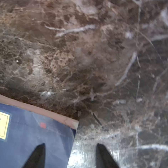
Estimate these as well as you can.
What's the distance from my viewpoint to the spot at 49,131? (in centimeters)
around 13.0 centimeters
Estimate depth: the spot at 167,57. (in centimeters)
around 14.7 centimeters
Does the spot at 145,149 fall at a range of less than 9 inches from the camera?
yes
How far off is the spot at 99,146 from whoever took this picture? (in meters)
around 0.091 meters
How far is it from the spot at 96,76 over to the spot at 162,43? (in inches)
around 3.2 inches
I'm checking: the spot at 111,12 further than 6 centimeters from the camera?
yes
